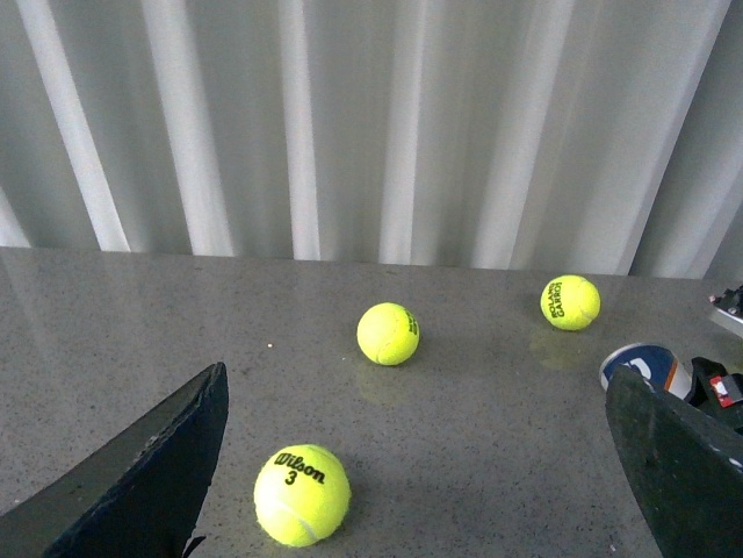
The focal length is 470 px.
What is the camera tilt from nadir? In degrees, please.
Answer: 60 deg
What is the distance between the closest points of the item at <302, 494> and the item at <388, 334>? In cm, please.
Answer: 15.6 cm
